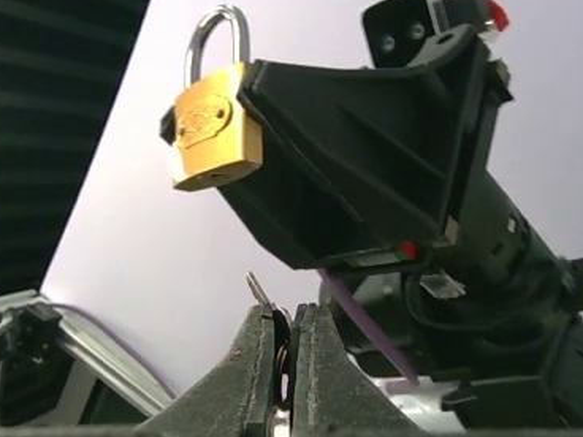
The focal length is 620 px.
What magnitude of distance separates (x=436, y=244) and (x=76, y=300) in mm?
822

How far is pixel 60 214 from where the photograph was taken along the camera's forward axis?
294.3 centimetres

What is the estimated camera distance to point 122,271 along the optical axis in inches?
35.26

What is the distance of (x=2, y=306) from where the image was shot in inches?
34.71

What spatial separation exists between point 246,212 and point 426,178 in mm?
66

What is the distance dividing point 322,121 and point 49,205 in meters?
2.881

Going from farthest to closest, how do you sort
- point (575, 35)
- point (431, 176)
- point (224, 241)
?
point (224, 241)
point (575, 35)
point (431, 176)

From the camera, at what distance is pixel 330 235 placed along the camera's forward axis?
243 millimetres

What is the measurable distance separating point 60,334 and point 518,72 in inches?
28.14

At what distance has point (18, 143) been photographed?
8.321ft

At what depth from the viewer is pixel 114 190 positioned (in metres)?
0.885

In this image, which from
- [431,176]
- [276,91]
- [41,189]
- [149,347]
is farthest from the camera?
[41,189]

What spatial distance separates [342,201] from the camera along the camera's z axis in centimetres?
20.2

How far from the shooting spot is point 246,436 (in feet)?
0.243

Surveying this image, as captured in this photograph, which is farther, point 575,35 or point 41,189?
point 41,189

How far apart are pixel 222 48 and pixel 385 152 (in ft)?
2.040

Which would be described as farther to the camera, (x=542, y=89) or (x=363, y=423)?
(x=542, y=89)

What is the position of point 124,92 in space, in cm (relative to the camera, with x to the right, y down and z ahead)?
(-22.6, -17.1, 86.1)

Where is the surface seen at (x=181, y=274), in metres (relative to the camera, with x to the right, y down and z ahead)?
(-0.149, 0.077, 0.851)

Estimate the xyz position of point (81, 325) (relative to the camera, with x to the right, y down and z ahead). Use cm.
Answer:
(-30.9, 15.8, 92.7)

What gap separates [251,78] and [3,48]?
2.371 m

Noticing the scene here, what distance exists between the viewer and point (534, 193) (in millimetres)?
642
